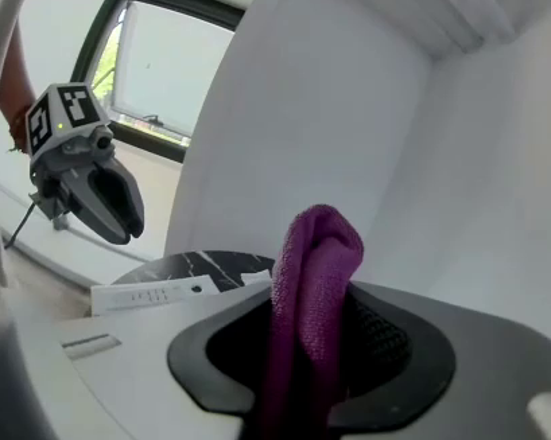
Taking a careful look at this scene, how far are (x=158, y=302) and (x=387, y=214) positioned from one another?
106.8 cm

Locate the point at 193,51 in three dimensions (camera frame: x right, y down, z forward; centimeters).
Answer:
(-52.7, -94.5, 92.2)

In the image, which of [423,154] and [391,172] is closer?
[423,154]

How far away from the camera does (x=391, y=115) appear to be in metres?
0.857

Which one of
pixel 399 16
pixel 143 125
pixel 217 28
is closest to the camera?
pixel 399 16

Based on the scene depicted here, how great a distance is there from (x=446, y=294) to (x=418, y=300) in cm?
81.3

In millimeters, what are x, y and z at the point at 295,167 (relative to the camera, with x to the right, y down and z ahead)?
(92, -246, 925)

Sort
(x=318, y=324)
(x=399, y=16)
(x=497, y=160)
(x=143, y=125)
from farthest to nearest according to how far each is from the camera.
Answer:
(x=143, y=125)
(x=399, y=16)
(x=497, y=160)
(x=318, y=324)

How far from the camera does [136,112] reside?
1.161 metres

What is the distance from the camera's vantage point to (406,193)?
894 millimetres

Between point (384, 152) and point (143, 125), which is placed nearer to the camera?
point (384, 152)

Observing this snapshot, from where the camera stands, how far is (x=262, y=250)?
1091mm

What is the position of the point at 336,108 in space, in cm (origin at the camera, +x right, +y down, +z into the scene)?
(27.3, -52.0, 82.0)

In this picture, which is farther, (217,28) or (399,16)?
(217,28)

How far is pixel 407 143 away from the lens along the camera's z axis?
0.927 meters

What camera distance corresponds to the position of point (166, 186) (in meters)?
1.200

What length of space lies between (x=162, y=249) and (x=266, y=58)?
4.424 ft

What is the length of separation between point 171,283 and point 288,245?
0.425m

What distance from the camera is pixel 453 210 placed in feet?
2.041

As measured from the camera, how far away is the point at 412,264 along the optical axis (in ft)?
2.571

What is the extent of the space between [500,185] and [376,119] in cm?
65.4

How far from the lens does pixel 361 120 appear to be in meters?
0.856

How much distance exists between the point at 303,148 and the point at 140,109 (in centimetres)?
115.8
